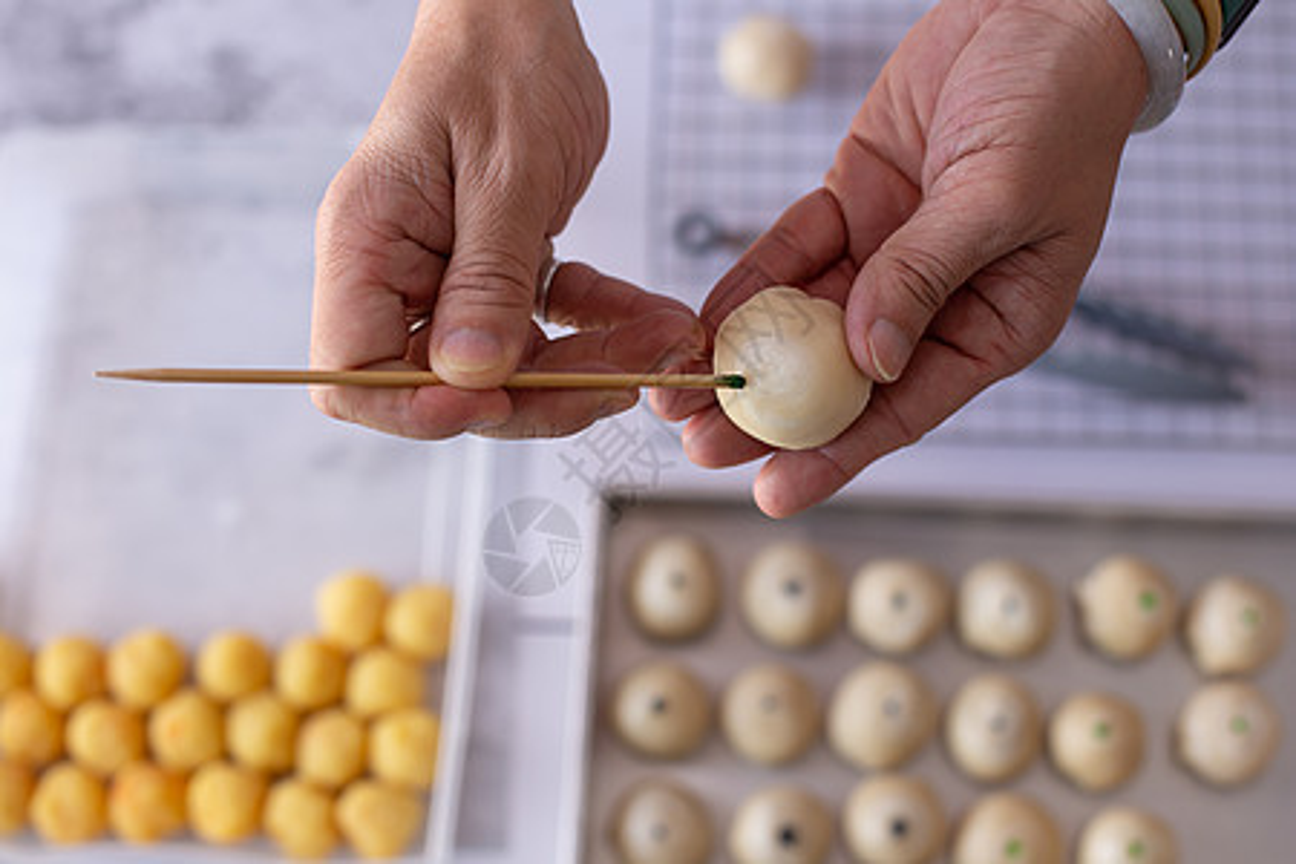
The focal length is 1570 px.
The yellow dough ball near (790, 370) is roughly 4.0cm across.
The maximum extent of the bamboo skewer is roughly 13.8cm.
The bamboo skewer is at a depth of 33.9cm.
